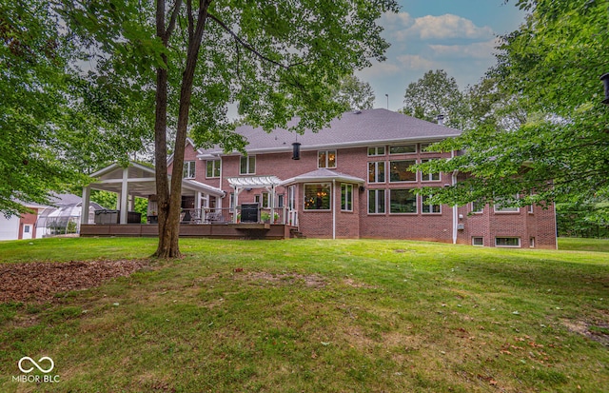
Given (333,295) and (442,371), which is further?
(333,295)

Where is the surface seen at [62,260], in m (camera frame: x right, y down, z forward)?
(-6.05, 1.59, 7.04)

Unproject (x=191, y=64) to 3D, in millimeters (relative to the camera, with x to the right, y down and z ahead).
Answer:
(-2975, -3490, 7426)

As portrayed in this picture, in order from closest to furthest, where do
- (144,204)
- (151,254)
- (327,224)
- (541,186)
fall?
(541,186) → (151,254) → (327,224) → (144,204)

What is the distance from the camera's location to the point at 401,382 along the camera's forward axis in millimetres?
2473

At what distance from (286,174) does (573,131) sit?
1446 cm

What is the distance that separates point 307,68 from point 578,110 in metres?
7.09

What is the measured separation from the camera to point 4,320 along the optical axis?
11.3 ft

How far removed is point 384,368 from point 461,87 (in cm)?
3047

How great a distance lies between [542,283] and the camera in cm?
560

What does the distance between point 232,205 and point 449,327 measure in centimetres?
1699

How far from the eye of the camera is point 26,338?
3.10 metres

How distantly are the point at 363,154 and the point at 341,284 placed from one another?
1338 centimetres

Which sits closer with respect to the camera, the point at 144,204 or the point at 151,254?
the point at 151,254

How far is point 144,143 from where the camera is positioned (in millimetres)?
13312

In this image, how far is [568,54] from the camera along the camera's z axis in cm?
523

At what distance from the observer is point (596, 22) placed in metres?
4.51

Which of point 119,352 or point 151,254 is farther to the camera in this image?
point 151,254

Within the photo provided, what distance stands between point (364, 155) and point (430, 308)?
14.1 metres

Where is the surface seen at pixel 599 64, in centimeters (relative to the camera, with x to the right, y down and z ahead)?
(497, -223, 475)

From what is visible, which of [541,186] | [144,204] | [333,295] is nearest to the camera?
[333,295]

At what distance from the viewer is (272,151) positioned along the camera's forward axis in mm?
18625

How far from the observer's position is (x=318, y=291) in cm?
466
